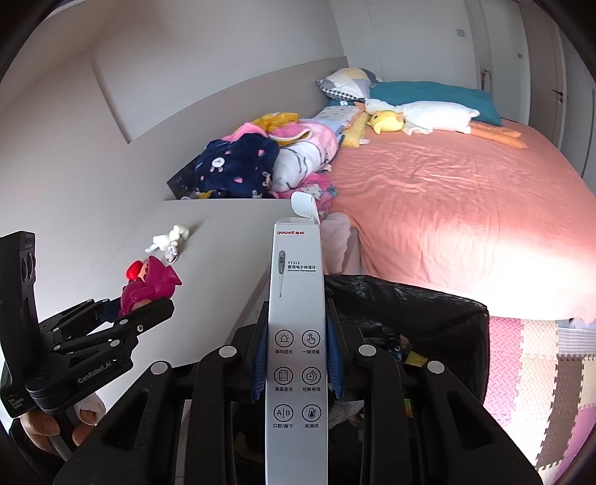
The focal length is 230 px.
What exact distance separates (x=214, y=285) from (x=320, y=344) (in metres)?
0.254

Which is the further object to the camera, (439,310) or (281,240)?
(439,310)

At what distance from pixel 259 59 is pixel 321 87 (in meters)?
0.715

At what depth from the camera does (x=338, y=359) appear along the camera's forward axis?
0.075 metres

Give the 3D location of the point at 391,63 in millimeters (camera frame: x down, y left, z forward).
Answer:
(-2082, -1035, 1751)

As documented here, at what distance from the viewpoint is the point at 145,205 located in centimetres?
55.7

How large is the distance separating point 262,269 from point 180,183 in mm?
532

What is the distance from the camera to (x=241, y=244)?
0.356 metres

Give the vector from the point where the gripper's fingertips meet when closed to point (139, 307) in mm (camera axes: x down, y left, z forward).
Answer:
(6, 120, 7)

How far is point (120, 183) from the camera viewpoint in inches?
18.30

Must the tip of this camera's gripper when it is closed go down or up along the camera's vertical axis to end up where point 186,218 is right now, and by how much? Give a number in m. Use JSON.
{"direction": "up", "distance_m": 0.109}

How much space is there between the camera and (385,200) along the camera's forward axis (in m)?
0.755

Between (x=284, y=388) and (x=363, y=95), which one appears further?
(x=363, y=95)

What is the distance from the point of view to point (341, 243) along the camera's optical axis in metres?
0.691

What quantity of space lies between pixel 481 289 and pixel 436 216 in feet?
1.124

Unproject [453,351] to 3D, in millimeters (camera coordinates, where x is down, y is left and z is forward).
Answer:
(159, -245, 273)

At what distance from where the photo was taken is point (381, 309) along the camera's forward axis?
0.365 m

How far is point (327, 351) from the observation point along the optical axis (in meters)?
0.093

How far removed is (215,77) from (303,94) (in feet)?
2.427

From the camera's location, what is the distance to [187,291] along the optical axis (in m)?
0.319

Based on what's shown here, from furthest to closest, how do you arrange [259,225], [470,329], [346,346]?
[259,225] → [470,329] → [346,346]

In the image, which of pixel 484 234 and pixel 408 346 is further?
pixel 484 234

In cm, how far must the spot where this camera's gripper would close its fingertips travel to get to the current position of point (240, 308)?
16.7

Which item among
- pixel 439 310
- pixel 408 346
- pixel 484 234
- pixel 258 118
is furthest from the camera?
pixel 258 118

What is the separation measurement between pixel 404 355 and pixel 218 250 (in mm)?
419

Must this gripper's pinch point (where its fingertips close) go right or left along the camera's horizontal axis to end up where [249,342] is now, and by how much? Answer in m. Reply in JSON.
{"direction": "left", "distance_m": 0.020}

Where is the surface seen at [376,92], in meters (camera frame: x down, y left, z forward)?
(-1.178, -0.580, 1.331)
